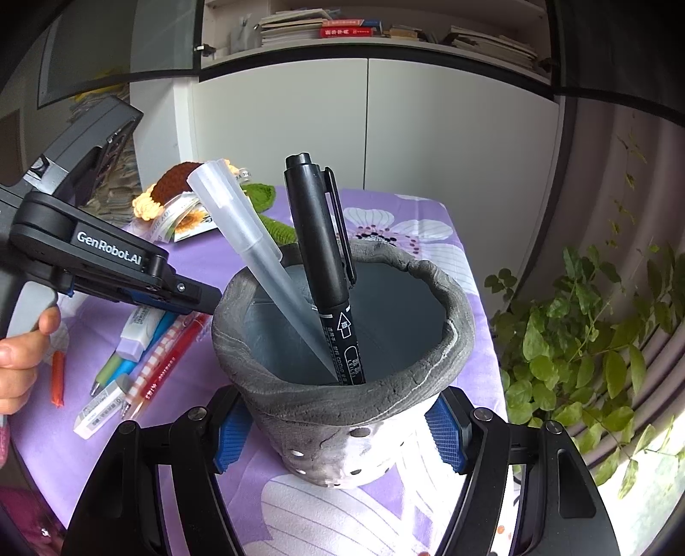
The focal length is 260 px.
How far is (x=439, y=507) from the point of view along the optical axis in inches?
3.72

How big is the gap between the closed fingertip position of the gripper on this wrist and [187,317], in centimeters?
14.0

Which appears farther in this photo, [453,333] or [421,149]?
[421,149]

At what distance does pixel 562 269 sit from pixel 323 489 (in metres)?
0.79

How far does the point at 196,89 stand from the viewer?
0.53 m

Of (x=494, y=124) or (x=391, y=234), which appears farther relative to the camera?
(x=494, y=124)

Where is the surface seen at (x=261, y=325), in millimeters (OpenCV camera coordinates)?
(-28, 12, 93)

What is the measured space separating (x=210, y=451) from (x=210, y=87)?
0.86 metres

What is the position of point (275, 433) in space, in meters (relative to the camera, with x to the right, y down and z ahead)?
(-0.020, 0.043, 0.070)

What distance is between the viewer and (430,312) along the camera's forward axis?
3.17 inches

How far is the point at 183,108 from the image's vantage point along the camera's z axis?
546 millimetres

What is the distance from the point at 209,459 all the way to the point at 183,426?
1.5 centimetres

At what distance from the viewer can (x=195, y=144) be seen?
0.64m

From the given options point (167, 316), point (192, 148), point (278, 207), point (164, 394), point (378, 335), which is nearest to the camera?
point (378, 335)

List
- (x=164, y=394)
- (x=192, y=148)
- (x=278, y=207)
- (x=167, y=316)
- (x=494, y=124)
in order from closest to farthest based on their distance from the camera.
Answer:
(x=164, y=394)
(x=167, y=316)
(x=278, y=207)
(x=494, y=124)
(x=192, y=148)

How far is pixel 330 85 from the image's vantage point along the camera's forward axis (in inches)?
19.91

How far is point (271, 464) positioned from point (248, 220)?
0.12 m

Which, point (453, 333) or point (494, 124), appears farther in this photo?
point (494, 124)

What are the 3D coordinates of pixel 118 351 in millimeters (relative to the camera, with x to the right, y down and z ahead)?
(-164, 43, 141)

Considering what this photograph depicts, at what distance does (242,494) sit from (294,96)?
0.75 meters

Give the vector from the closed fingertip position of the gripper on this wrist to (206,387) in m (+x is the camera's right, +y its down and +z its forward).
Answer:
(-0.089, 0.026, 0.022)

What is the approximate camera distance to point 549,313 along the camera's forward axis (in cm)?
30.6

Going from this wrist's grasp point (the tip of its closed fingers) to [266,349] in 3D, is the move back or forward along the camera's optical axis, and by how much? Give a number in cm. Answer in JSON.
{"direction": "back", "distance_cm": 3.0}

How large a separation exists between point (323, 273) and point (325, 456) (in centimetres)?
5.8

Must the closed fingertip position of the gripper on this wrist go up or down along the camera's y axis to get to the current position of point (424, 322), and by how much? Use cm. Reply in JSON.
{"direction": "up", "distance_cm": 2.7}

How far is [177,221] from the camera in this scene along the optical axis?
29.0 cm

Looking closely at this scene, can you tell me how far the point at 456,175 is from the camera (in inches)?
23.31
